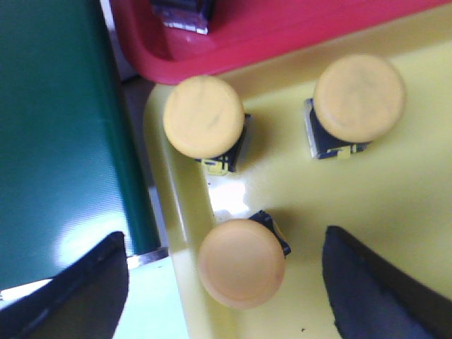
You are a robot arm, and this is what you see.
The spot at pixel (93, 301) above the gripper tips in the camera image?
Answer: no
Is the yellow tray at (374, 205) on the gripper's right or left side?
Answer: right
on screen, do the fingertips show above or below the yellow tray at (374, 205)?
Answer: below
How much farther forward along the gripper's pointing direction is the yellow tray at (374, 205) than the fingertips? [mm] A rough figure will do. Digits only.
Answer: 94
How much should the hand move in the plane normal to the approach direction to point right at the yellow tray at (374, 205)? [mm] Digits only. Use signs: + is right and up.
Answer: 89, -30
